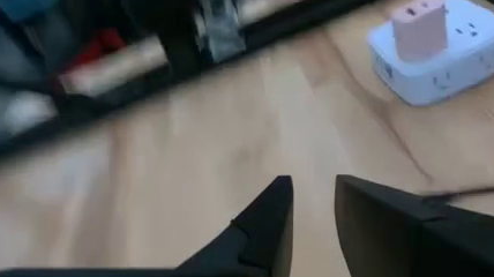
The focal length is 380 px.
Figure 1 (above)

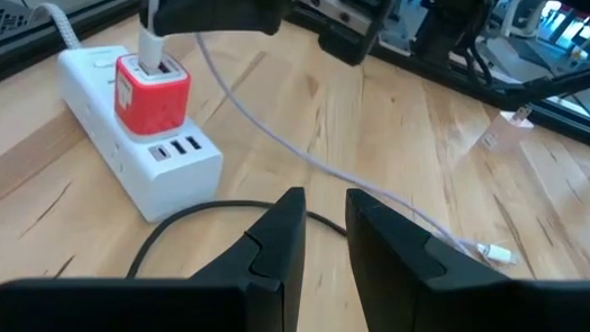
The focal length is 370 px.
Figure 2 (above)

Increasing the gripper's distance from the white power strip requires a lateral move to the right.
